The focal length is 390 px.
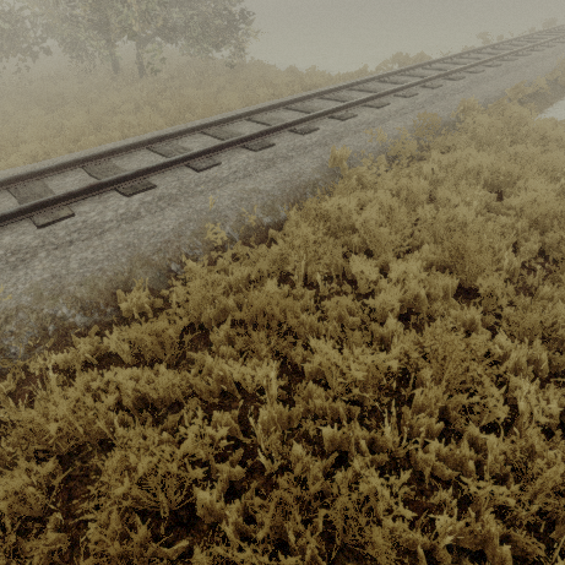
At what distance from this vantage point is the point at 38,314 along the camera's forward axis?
4.52m

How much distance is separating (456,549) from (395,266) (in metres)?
2.87

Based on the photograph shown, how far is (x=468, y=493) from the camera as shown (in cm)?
336

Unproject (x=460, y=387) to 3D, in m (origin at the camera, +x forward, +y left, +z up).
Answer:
(3.82, -1.63, -0.95)

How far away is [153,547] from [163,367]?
4.83 ft

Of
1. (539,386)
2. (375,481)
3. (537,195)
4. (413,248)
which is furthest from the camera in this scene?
(537,195)

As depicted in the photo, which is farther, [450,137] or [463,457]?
[450,137]

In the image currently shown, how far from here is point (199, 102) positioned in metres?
12.5

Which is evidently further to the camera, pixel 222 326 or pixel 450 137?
pixel 450 137

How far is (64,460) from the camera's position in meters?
3.63

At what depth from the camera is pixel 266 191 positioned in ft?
21.8

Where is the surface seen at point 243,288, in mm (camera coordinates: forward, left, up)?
(4924, 501, -52)

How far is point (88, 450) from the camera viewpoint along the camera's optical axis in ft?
12.1

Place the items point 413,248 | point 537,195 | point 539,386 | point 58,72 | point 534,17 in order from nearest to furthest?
1. point 539,386
2. point 413,248
3. point 537,195
4. point 58,72
5. point 534,17

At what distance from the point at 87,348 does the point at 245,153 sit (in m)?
4.96

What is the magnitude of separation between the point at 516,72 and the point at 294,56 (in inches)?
587

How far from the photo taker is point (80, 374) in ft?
13.5

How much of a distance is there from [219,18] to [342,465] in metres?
18.4

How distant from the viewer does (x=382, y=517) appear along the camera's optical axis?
3027 millimetres

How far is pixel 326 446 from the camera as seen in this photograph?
3.57 m

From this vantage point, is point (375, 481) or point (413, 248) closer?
point (375, 481)

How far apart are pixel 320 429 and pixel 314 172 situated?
16.0ft

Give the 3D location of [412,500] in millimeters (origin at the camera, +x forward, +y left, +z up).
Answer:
(3327, -1007, -1683)
